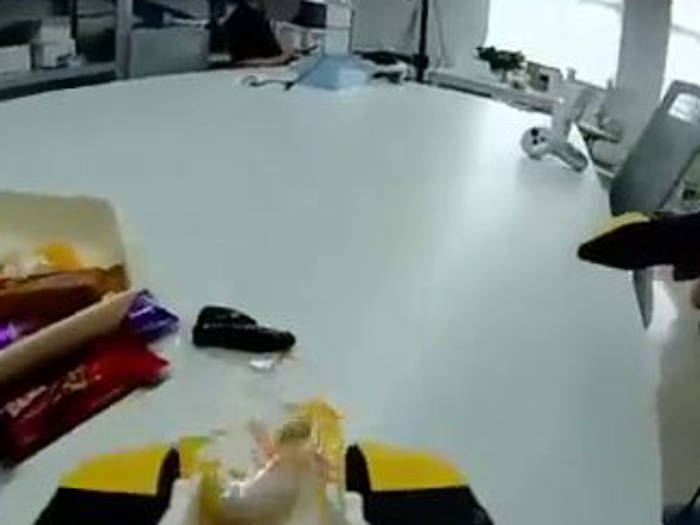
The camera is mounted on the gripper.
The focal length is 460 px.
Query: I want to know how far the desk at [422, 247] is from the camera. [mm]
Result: 355mm
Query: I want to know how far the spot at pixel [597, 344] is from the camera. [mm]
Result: 267mm
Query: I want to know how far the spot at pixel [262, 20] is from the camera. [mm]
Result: 2008mm
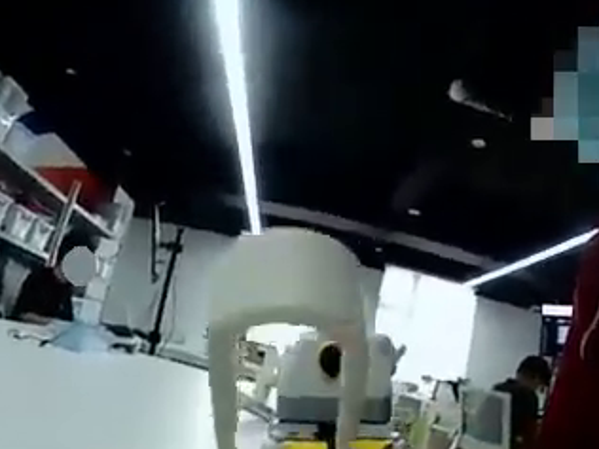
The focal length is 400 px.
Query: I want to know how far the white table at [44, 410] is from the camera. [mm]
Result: 418mm
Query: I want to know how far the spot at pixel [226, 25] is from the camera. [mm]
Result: 2080mm
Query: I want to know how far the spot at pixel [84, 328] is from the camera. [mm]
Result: 1153mm
